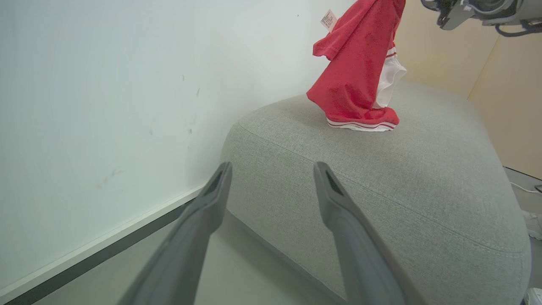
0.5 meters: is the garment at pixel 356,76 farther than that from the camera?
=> no
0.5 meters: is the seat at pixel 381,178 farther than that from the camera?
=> no
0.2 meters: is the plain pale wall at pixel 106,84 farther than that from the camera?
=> yes
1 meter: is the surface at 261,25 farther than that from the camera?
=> no
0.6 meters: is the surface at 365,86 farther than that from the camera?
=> no
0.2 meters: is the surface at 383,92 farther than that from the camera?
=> yes
